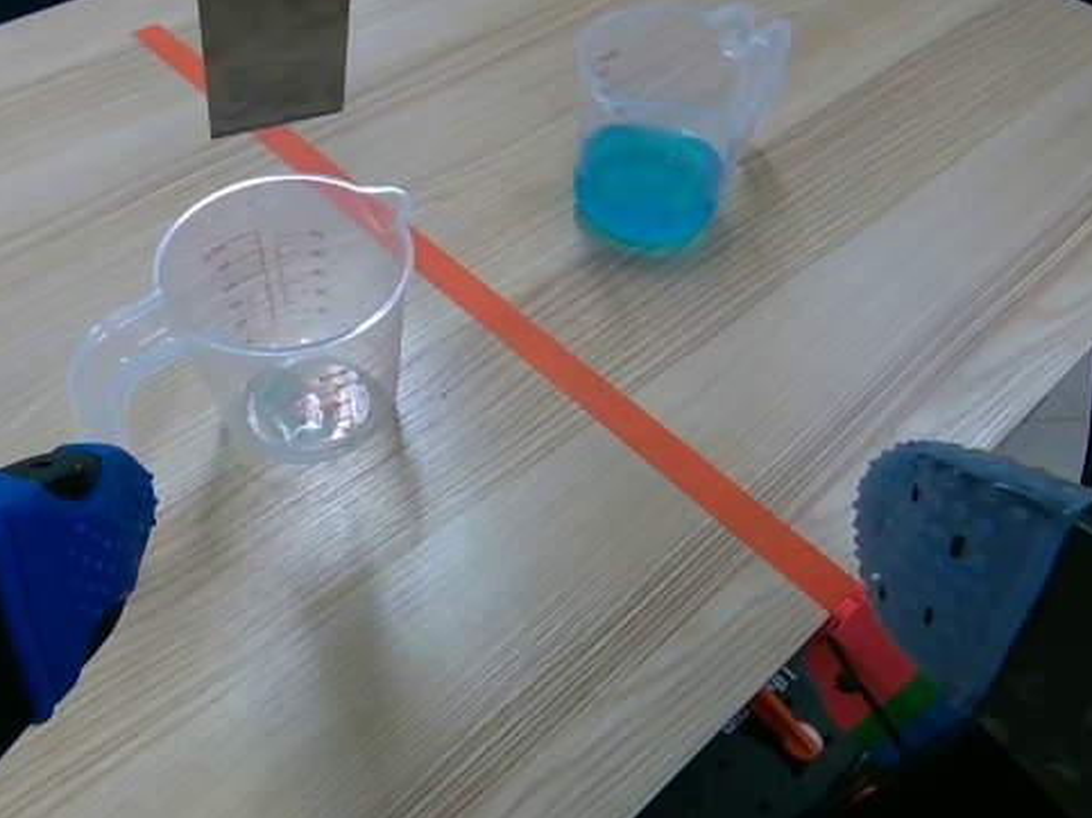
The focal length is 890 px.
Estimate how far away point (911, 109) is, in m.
0.537
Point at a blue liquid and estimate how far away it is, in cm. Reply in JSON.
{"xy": [646, 180], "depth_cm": 42.1}
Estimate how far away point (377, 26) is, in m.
0.586
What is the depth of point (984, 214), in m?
0.480
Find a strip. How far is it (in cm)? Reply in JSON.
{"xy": [773, 540], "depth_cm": 35.6}
